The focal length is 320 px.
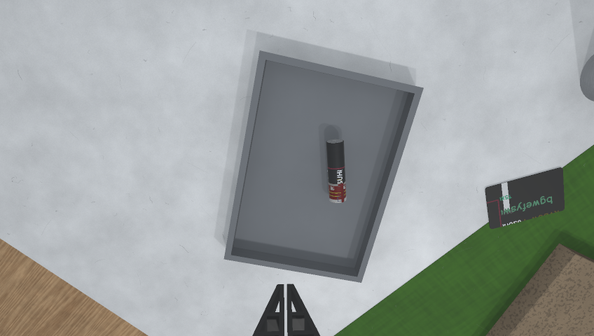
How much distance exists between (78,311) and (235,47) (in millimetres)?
1660

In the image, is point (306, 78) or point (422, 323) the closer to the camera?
point (306, 78)

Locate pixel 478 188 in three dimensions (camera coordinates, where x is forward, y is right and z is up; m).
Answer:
(0.359, 0.203, -0.023)

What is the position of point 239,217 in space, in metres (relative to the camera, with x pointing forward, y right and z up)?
(0.359, -0.065, -0.055)

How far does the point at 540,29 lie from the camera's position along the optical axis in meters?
0.31

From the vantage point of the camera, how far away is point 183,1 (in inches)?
11.71

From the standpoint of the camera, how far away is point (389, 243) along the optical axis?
0.38 metres

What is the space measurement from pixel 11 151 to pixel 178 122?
17.8 cm

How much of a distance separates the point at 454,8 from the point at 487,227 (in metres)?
0.24

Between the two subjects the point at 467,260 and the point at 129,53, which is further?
the point at 467,260

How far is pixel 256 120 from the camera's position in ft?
1.08

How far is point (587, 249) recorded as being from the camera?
38.5 centimetres

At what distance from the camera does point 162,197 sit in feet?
1.16

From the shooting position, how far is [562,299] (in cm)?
37.6

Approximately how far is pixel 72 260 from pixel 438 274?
434mm

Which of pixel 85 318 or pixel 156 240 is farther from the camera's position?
pixel 85 318

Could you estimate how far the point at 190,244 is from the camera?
371mm
